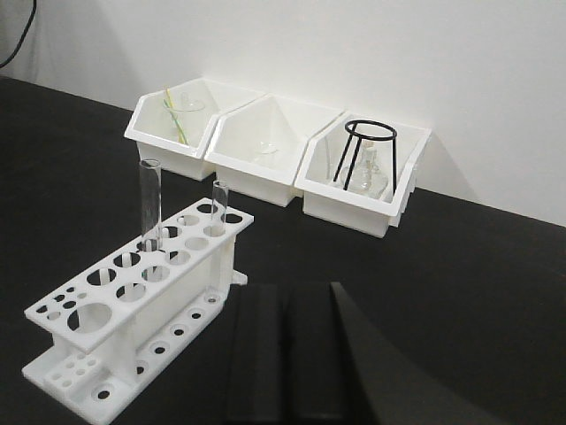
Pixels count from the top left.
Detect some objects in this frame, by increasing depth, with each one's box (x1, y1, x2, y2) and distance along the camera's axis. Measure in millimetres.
white test tube rack: [22, 198, 253, 425]; 337 mm
glass test tube: [139, 159, 162, 251]; 375 mm
glass test tube: [210, 180, 229, 236]; 446 mm
white plastic bin: [294, 112, 432, 237]; 661 mm
glass flask: [340, 141, 388, 198]; 701 mm
white plastic bin: [125, 78, 264, 181]; 789 mm
green yellow stick: [164, 88, 188, 144]; 801 mm
glass beaker: [164, 93, 206, 148]; 831 mm
white plastic bin: [205, 95, 340, 206]; 839 mm

